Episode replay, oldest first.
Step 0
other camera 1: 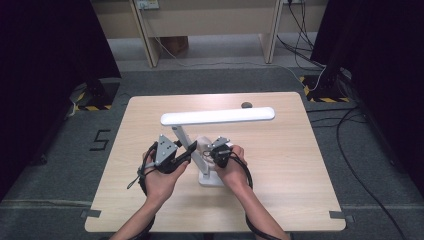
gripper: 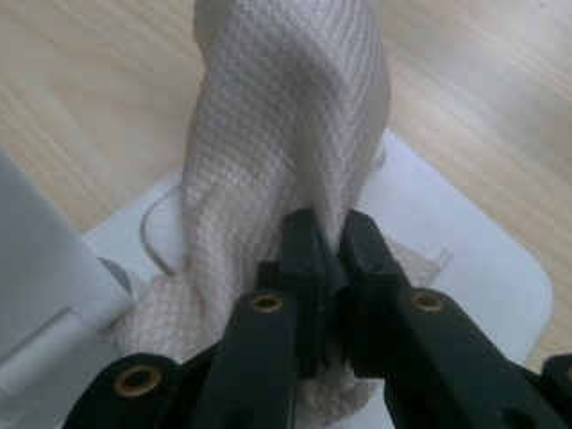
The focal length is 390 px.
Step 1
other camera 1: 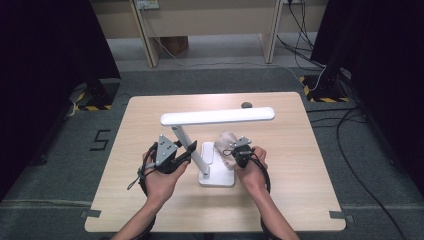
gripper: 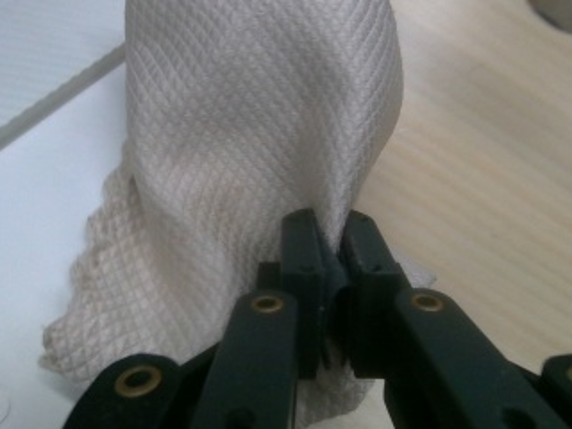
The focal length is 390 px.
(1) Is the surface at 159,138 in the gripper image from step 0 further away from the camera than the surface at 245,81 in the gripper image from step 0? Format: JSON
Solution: {"value": true}
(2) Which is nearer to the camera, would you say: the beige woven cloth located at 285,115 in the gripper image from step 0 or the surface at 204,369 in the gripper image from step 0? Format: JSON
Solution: {"value": "surface at 204,369 in the gripper image from step 0"}
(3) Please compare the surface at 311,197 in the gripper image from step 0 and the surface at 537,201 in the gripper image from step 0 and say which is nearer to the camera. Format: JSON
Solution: {"value": "surface at 311,197 in the gripper image from step 0"}
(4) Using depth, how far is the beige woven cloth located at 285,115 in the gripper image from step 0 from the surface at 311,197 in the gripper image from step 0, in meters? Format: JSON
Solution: {"value_m": 0.021}
